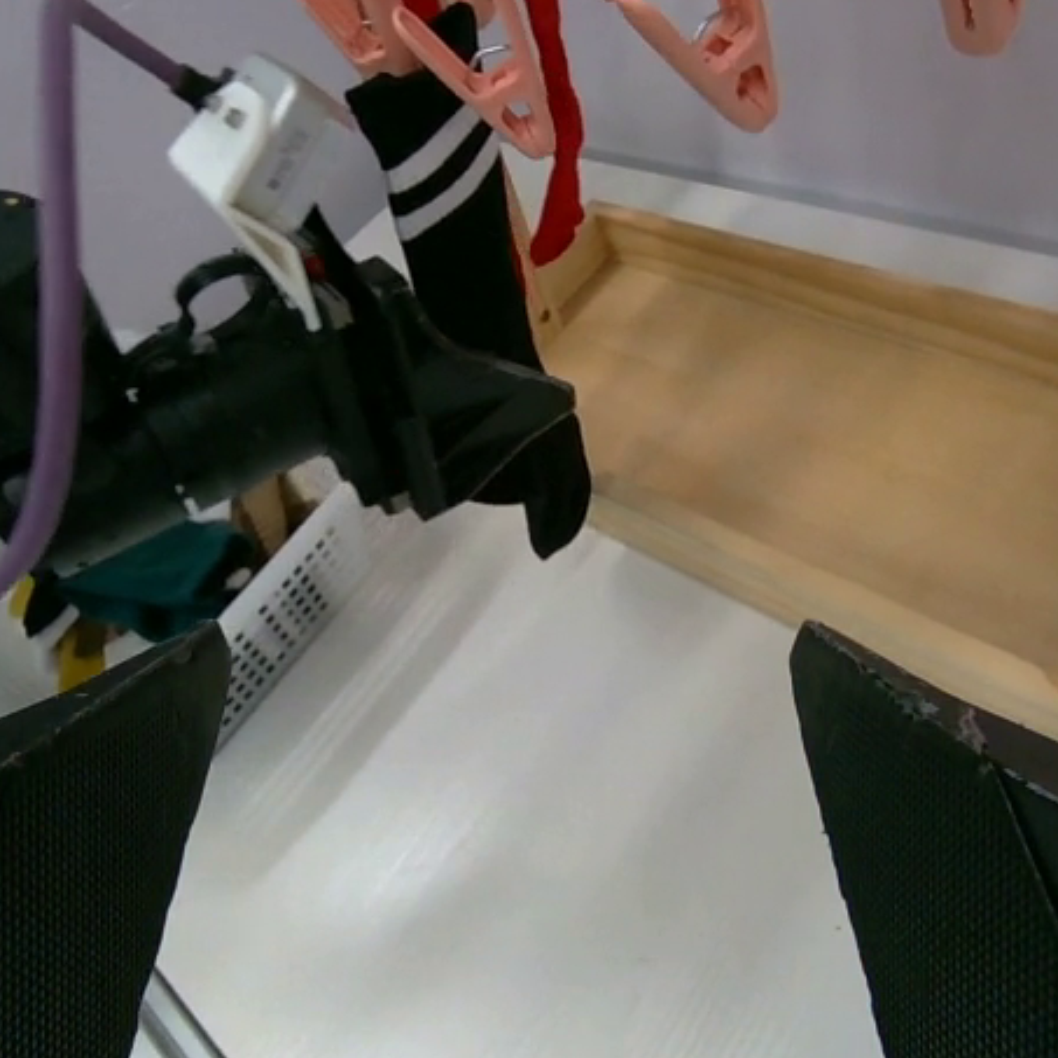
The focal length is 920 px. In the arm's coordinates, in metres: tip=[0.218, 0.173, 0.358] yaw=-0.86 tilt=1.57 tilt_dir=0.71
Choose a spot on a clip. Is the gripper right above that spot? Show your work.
Clip: pixel (507, 96)
Spot straight below the gripper: (732, 1039)
Offset right in the picture ≈ -0.009 m
Offset up in the picture ≈ 0.230 m
Picture right, in the arm's axes = (cos(yaw), sin(yaw)) = (cos(-0.86), sin(-0.86)) = (0.652, -0.758)
Picture up, in the arm's axes = (-sin(yaw), cos(yaw)) = (0.758, 0.652)
Move = offset right × picture right + offset up × picture up = -0.009 × (0.652, -0.758) + 0.230 × (0.758, 0.652) = (0.168, 0.157) m
New position = tip + move = (0.218, 0.173) + (0.168, 0.157) = (0.386, 0.330) m
Distance to move = √(0.168² + 0.157²) = 0.230 m
Lined up (within 0.02 m)? 0.230 ≥ 0.02, so no
